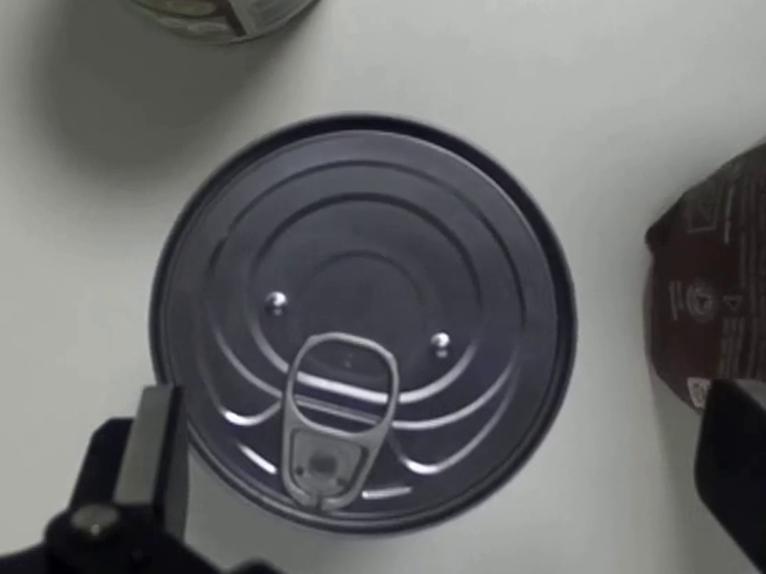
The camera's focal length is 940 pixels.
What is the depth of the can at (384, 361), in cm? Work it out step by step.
Actual span ≈ 7.4 cm
Endpoints: (269, 137), (462, 511)
Span in pixels = √((462 - 269)² + (511 - 137)²) = 421 px
Distance from the camera = focal length × actual span / span in pixels = 940 × 7.4 / 421 = 16.5 cm
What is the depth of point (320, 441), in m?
0.167
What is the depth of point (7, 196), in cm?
27.9
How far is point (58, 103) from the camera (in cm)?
27.6
